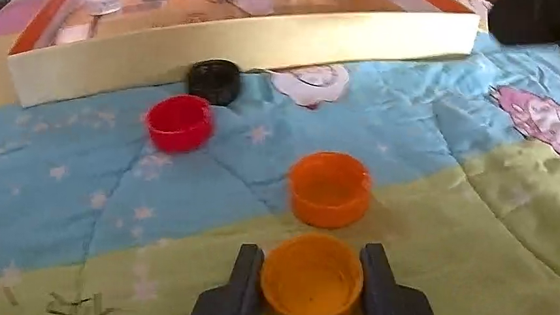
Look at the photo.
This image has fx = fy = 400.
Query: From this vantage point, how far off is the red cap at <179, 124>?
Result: 0.178 m
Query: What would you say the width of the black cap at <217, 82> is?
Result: 0.029 m
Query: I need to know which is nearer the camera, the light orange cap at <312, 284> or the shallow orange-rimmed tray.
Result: The light orange cap
